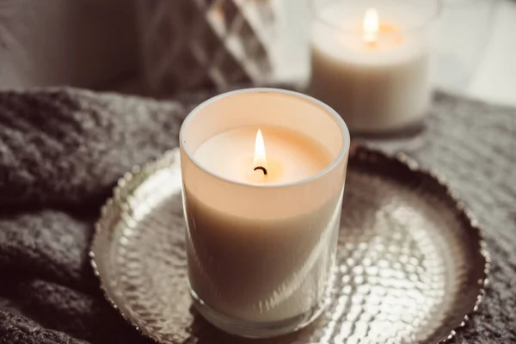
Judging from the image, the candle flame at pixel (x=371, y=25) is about 2.2 cm long.
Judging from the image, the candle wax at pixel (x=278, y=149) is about 6.9 cm long.
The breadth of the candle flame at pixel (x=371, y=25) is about 1.1 cm.
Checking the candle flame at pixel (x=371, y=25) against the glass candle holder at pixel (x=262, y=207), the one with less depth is the glass candle holder.
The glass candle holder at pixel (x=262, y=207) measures 7.6 cm across.
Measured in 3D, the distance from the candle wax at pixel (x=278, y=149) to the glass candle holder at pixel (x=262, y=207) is 6.4 cm.
